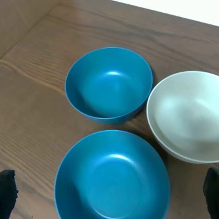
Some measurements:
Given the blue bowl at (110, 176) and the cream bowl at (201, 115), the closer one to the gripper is the blue bowl.
